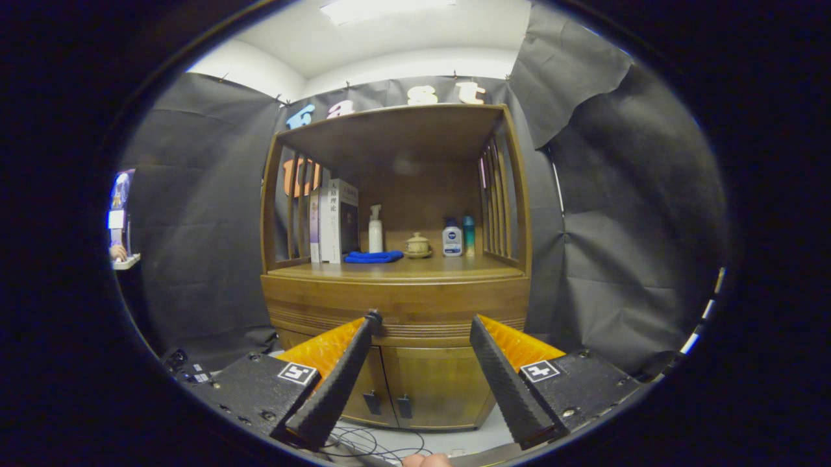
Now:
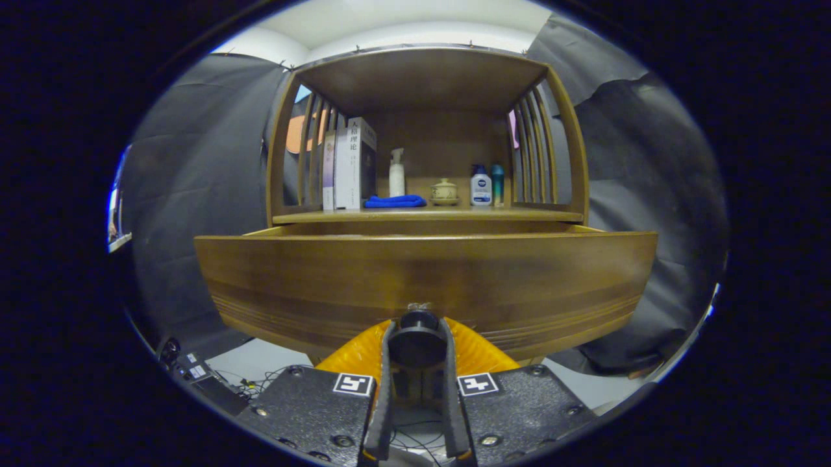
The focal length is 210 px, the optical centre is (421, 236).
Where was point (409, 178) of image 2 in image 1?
[387, 231]
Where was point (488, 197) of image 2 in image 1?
[458, 248]
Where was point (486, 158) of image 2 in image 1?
[459, 207]
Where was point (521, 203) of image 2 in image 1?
[488, 253]
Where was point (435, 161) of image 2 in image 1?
[410, 214]
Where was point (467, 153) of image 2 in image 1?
[442, 202]
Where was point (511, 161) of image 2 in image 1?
[482, 209]
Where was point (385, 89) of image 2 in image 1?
[358, 149]
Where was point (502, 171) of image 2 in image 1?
[472, 221]
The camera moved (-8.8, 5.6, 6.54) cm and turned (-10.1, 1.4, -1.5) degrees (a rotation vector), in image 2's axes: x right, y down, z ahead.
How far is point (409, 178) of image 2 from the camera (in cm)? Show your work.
Match in image 1: (387, 231)
Lens distortion: too large to triangulate
Depth ≈ 60.1 cm
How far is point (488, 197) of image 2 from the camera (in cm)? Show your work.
Match in image 1: (458, 248)
Lens distortion: too large to triangulate
Depth ≈ 56.3 cm
